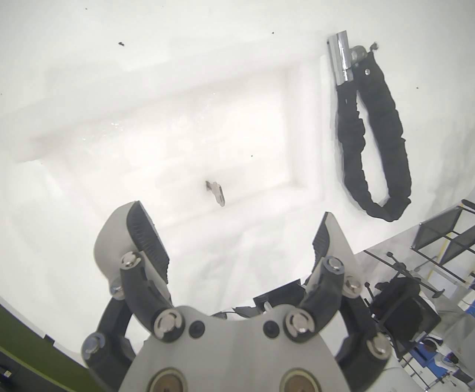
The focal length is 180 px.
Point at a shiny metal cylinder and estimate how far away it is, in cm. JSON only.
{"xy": [341, 59], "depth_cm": 17.7}
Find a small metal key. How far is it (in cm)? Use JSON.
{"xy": [217, 192], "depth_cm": 19.4}
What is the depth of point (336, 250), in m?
0.093
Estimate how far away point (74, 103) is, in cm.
11.3
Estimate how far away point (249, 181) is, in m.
0.205
